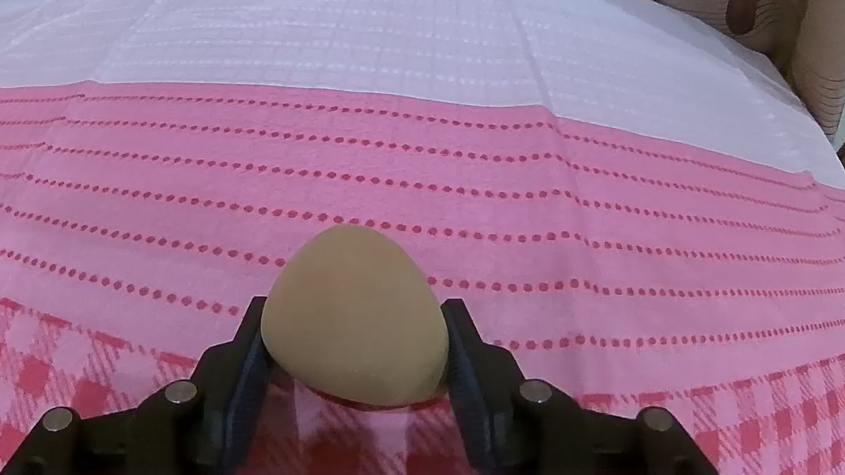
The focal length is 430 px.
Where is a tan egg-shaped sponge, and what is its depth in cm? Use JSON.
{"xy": [353, 322], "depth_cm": 8.7}
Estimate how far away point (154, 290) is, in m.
0.130
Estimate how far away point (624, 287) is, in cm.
13.2
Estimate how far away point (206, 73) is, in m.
0.207
